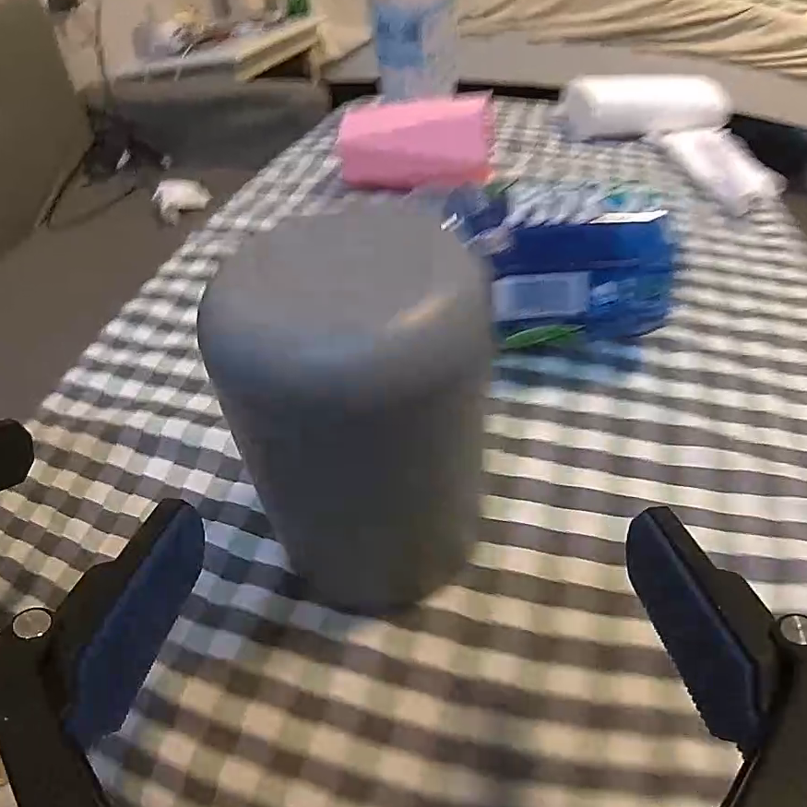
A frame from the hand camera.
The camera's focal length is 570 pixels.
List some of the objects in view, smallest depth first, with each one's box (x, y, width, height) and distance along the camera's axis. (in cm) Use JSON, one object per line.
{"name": "gray plastic container", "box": [197, 206, 296, 405], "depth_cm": 10.4}
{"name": "blue plastic package", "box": [445, 180, 232, 169], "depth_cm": 20.6}
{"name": "pink box", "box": [336, 94, 157, 95], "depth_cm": 33.4}
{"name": "white paper roll", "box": [648, 129, 137, 88], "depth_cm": 35.3}
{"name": "white paper roll", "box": [561, 75, 172, 65], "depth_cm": 41.2}

